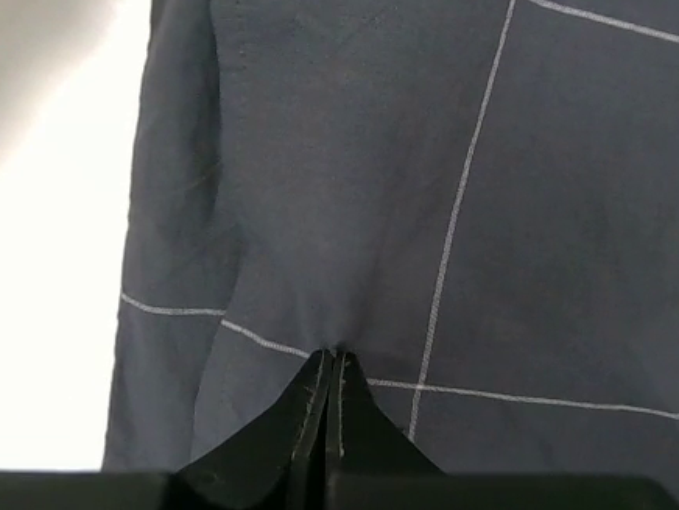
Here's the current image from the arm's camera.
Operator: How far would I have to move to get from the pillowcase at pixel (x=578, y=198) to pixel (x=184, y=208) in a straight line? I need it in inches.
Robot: They're about 4.0 inches apart.
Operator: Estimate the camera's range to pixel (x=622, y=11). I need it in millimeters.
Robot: 149 millimeters, roughly.
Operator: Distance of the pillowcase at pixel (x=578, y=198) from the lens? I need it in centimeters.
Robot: About 15.6 centimeters from the camera.
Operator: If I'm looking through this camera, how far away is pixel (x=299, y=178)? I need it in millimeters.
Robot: Approximately 150 millimeters.
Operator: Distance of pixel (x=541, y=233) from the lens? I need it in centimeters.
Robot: Somewhere near 15.7 centimeters.
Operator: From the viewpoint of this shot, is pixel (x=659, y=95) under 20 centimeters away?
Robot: Yes.
